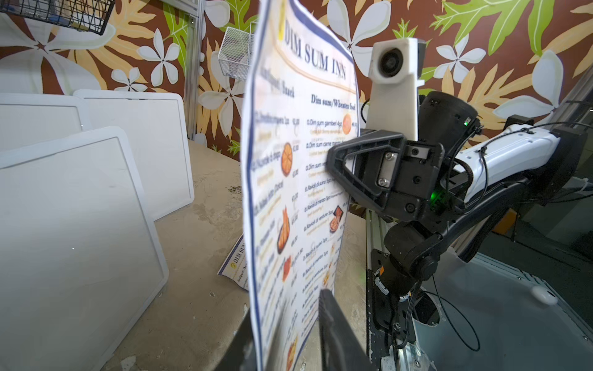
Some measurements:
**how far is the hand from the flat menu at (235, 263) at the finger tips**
31.8 cm.

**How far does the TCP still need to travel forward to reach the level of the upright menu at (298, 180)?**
Looks like 3.0 cm.

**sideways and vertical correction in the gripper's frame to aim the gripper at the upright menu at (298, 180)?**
Go 0.2 cm right and 4.3 cm up.

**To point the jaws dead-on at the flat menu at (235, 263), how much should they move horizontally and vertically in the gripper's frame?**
It's 10.9 cm left and 20.7 cm down.

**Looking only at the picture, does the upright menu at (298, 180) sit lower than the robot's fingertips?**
No.

